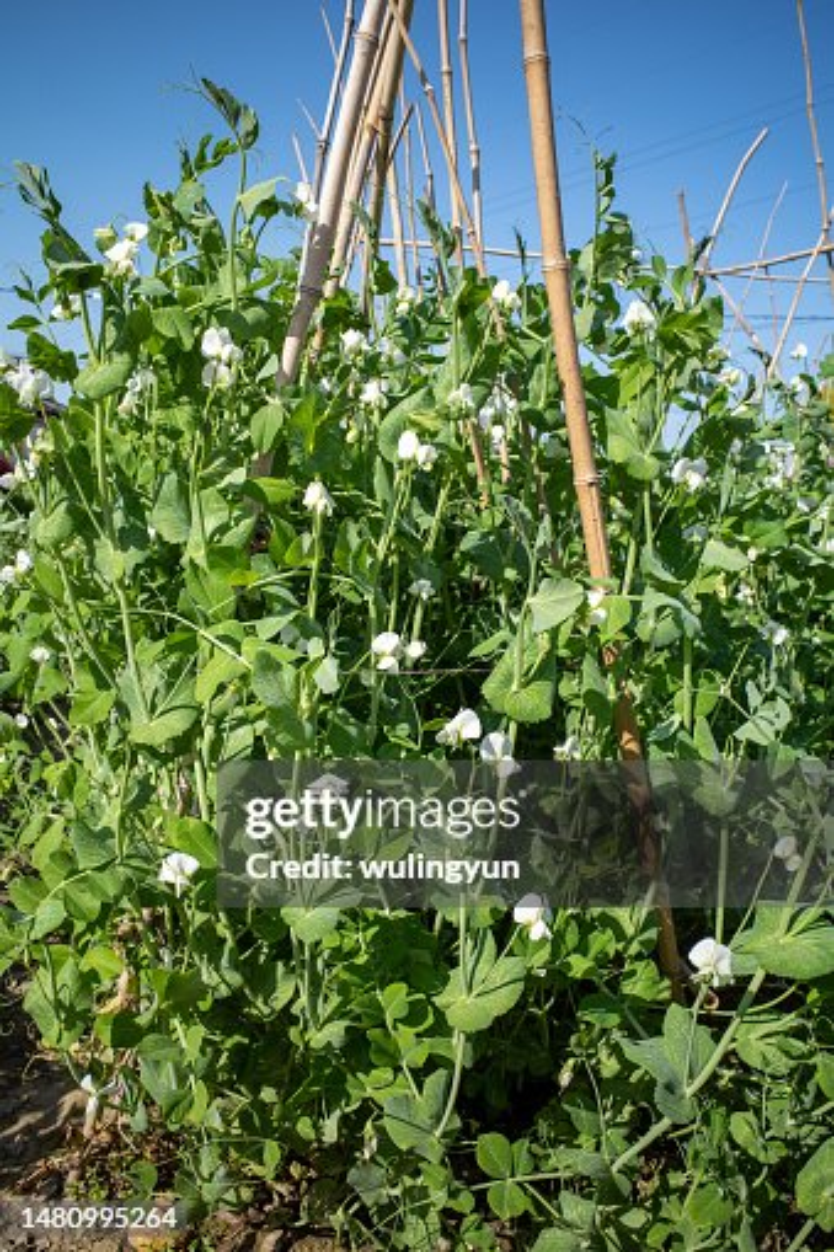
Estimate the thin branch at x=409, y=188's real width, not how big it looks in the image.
0.01 m
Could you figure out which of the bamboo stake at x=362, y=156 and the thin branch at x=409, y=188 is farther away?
The thin branch
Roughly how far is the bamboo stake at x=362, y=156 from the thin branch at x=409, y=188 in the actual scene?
0.88 m
